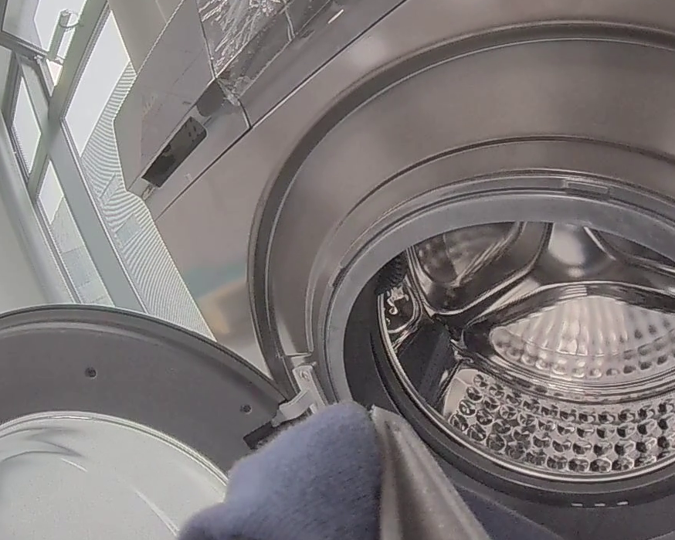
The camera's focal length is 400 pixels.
> What's the camera depth reading for the spot at (191, 42)? In cm, please.
Approximately 25.7 cm.
> Depth to the spot at (31, 189), please. In cm, please.
Approximately 308.4 cm.
> Quick one: depth of the spot at (64, 222)? In cm, please.
Approximately 284.7 cm.
